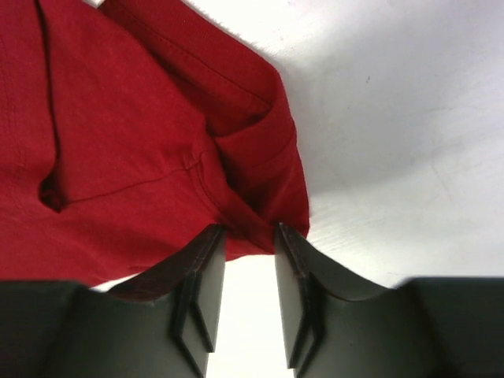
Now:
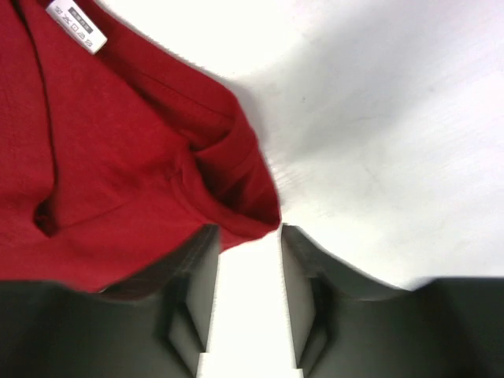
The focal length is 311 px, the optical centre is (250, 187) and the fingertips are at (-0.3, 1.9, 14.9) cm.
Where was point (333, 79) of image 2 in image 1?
[412, 55]
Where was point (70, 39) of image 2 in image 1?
out of view
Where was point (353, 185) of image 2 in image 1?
[415, 190]
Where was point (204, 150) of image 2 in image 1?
[227, 136]
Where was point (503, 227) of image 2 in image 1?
out of view
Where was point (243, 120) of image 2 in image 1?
[284, 103]
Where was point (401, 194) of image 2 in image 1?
[475, 206]
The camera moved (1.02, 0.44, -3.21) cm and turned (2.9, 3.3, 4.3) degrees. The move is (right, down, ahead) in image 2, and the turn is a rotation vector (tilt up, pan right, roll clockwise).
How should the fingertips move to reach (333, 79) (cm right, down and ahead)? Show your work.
Same point in image 1: (412, 55)
Lens distortion: small
Without the rotation = (412, 55) rotated by (-2.9, -3.3, -4.3) degrees = (378, 66)
Parallax in x = 378 − 333 = 45 px
Pixels from centre = 378 − 250 = 128 px
Depth = (focal length × move right − pixels from centre × move ahead) / parallax = (311 × 1.02 − 128 × (-3.21)) / 45 = (317.22 − (-410.88)) / 45 = 728.1 / 45 = 16.2 cm
Right of the camera = (x − centre x) × depth / focal length = (333 − 250) × 16.2 / 311 = 4.3 cm
Down from the camera = (y − centre y) × depth / focal length = (79 − 187) × 16.2 / 311 = -5.6 cm
Offset = (right, down, depth) − fingertips = (4.3, -5.6, 16.2) − (-0.3, 1.9, 14.9) = (4.6, -7.5, 1.3) cm
Between the fingers? no
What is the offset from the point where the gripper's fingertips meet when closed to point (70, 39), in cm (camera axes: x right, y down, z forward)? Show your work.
Same point in image 1: out of view, so can't triangulate
Estimated depth ≈ 15.1 cm
Right of the camera ≈ -8.9 cm
Down from the camera ≈ -7.3 cm
Offset = (right, down, depth) − fingertips = (-8.9, -7.3, 15.1) − (-0.3, 1.9, 14.9) = (-8.6, -9.2, 0.2) cm
Between the fingers? no
